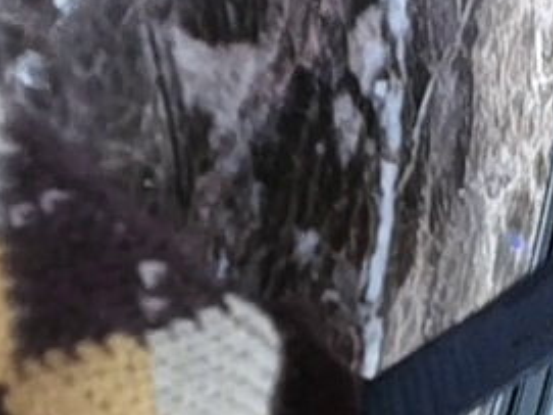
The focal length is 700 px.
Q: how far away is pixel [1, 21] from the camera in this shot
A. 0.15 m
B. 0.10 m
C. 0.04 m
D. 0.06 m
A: D. 0.06 m
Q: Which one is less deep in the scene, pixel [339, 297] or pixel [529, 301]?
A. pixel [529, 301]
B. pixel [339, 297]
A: A. pixel [529, 301]
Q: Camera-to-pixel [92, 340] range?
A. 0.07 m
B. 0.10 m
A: A. 0.07 m
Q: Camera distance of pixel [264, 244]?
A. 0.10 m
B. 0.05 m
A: A. 0.10 m
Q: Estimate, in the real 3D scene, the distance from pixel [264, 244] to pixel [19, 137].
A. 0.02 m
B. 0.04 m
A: B. 0.04 m
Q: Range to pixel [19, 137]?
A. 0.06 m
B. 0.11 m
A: A. 0.06 m
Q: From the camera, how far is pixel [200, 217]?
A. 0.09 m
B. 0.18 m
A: A. 0.09 m
